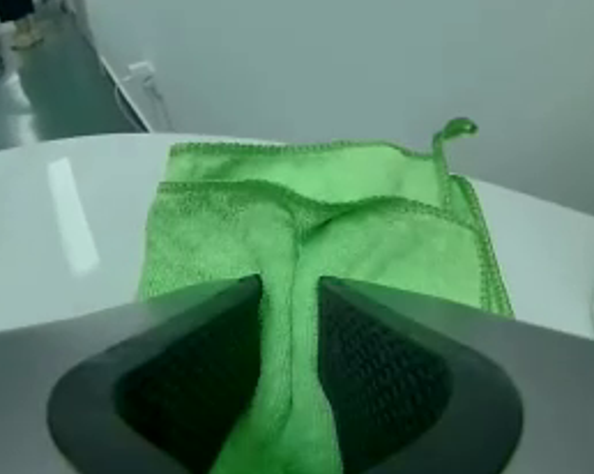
Estimate how far from the lens the surface at [275, 210] is.
Around 5.3 inches

Does the surface at [394, 357] or the surface at [576, 63] sit farther from the camera?
The surface at [576, 63]

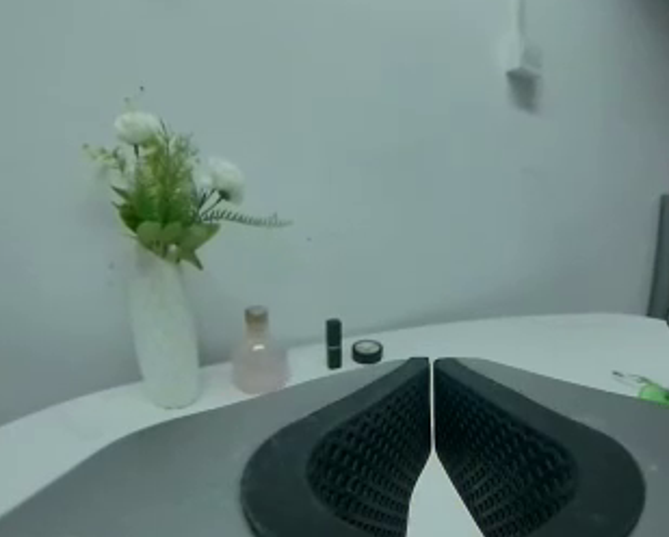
Estimate how far from the lens the surface at [340, 403] is.
Around 3.4 inches

Does the surface at [516, 332] or the surface at [470, 386] sit farther from the camera?
The surface at [516, 332]

